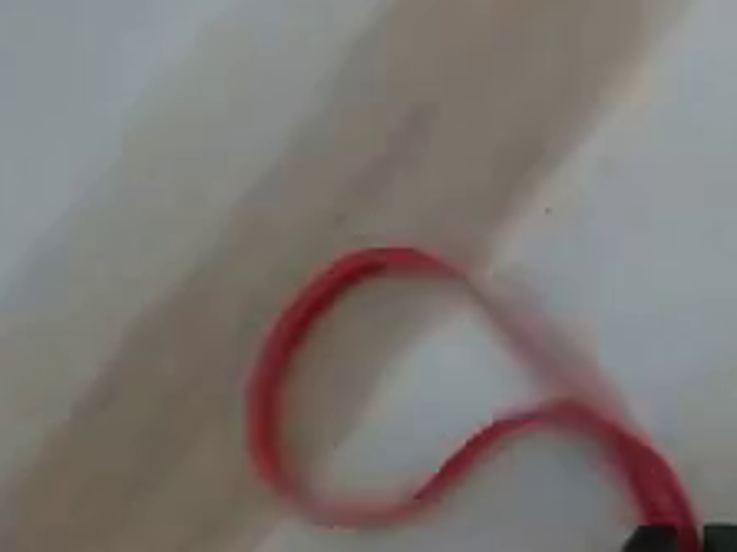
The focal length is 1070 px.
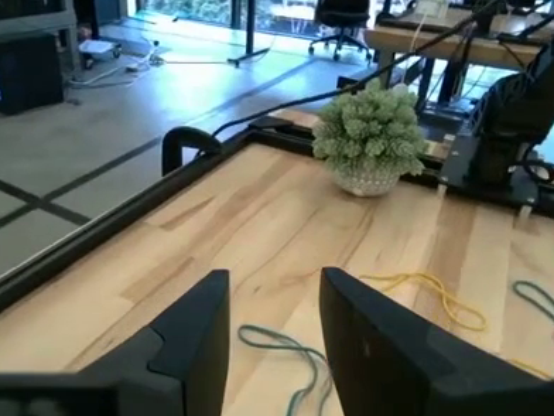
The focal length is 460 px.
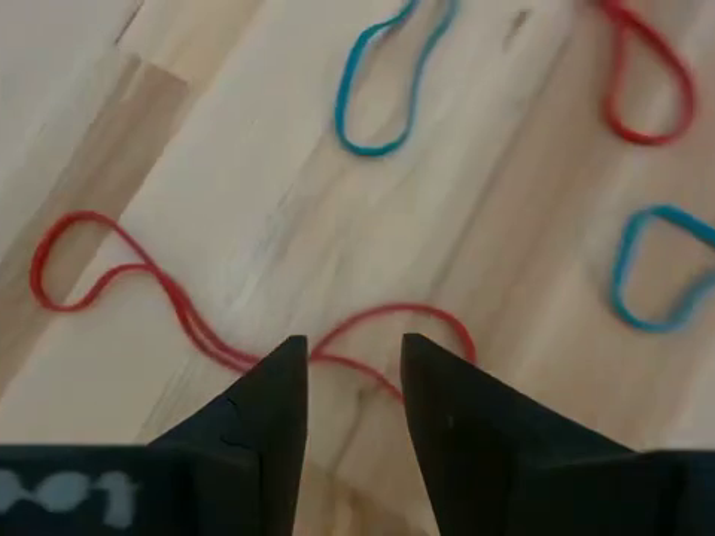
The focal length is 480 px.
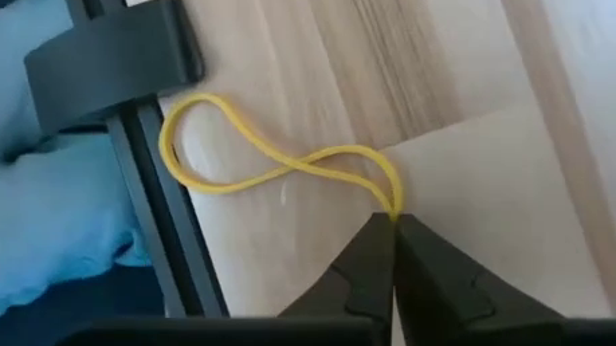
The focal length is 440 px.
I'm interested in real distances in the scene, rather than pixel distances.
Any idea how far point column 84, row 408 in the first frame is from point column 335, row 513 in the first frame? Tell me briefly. Just about 0.031 metres.
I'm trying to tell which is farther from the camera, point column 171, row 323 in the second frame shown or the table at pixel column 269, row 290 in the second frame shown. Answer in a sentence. The table at pixel column 269, row 290 in the second frame shown lies farther out.
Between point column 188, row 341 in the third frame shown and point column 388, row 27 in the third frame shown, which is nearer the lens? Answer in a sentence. Point column 188, row 341 in the third frame shown is closer.
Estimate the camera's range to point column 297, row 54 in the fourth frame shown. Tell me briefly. Around 0.108 metres.
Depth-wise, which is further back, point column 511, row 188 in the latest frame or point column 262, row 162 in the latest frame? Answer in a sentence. Point column 262, row 162 in the latest frame is the farther one.
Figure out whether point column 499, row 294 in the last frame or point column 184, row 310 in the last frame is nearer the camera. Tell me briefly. That's point column 499, row 294 in the last frame.
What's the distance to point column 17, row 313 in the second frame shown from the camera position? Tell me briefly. I'd estimate 0.397 metres.
